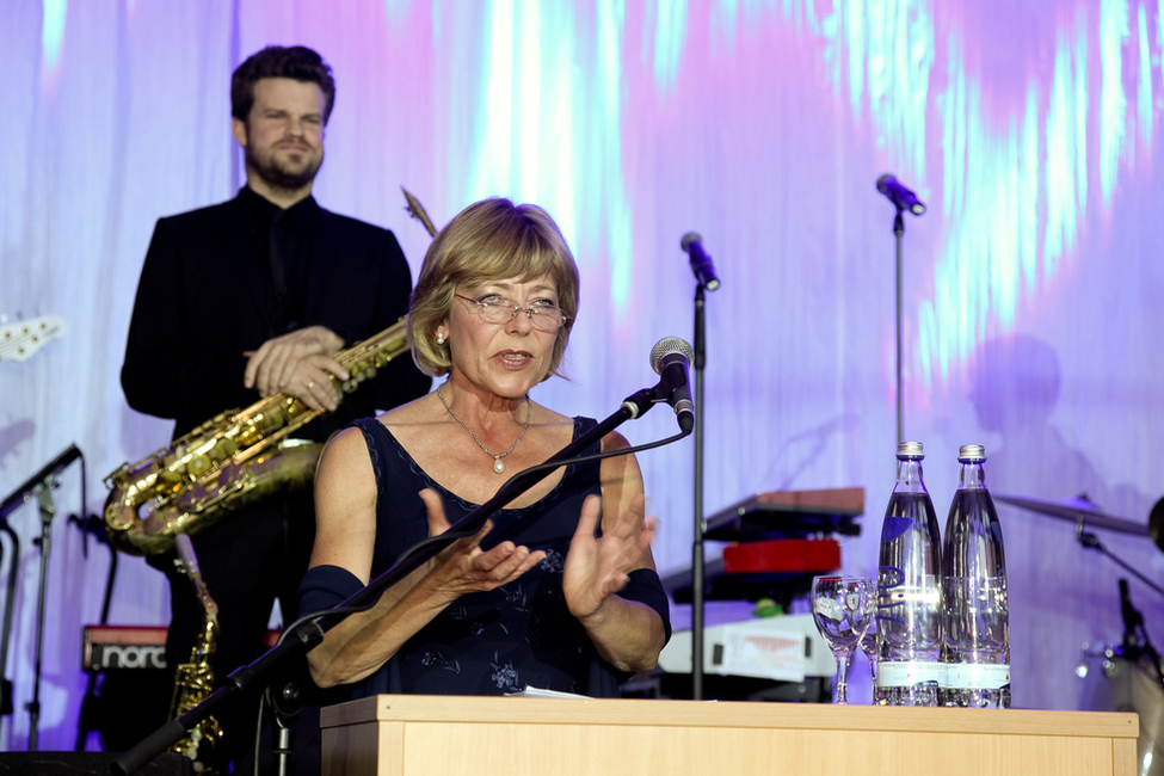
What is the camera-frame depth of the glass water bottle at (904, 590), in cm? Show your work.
Edge pixels: (915, 441), (907, 705)
True span parallel to the image plane ≈ 31.7 cm
Apparent span = sqrt((915 - 907)^2 + (705 - 441)^2) = 264 px
Focal length ≈ 2390 px
Distance = focal length * true span / apparent span = 2390 * 31.7 / 264 = 287.0 cm
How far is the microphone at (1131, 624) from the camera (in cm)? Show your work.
Edge pixels: (1126, 580), (1128, 657)
True span parallel to the image plane ≈ 25.9 cm
Apparent span = sqrt((1128 - 1126)^2 + (657 - 580)^2) = 77 px
Distance = focal length * true span / apparent span = 2390 * 25.9 / 77 = 803.9 cm
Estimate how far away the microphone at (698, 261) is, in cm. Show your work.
Edge pixels: (687, 232), (713, 290)
True span parallel to the image plane ≈ 18.5 cm
Apparent span = sqrt((713 - 687)^2 + (290 - 232)^2) = 64 px
Distance = focal length * true span / apparent span = 2390 * 18.5 / 64 = 690.9 cm
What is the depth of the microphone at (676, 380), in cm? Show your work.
Edge pixels: (682, 338), (682, 430)
True span parallel to the image plane ≈ 11.5 cm
Apparent span = 430 - 338 = 92 px
Distance = focal length * true span / apparent span = 2390 * 11.5 / 92 = 298.8 cm
